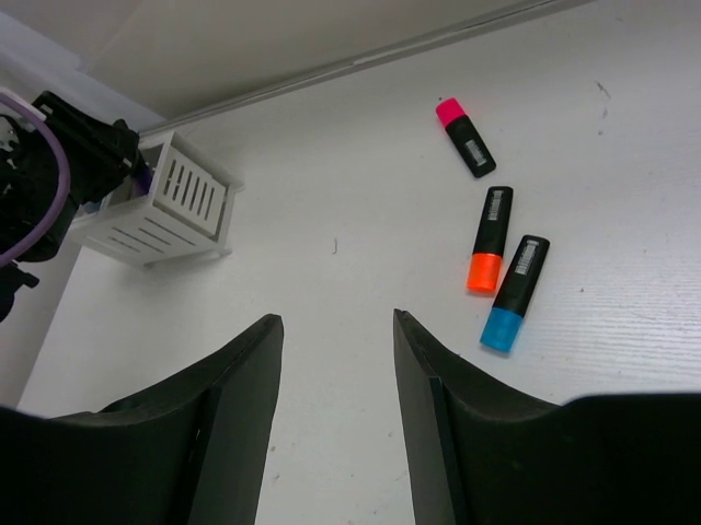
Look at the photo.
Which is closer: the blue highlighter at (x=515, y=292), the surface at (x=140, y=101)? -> blue highlighter at (x=515, y=292)
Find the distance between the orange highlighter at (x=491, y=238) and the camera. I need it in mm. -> 392
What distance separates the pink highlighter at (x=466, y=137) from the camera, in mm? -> 446
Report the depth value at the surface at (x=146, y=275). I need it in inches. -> 25.9
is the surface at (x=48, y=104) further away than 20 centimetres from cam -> yes
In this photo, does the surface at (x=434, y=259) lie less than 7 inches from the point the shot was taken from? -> no
